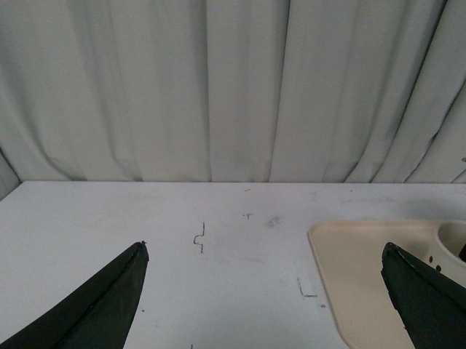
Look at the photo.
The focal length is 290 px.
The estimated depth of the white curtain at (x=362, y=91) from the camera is 49.0 centimetres.
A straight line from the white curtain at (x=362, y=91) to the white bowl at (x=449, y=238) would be 26.1 centimetres long.
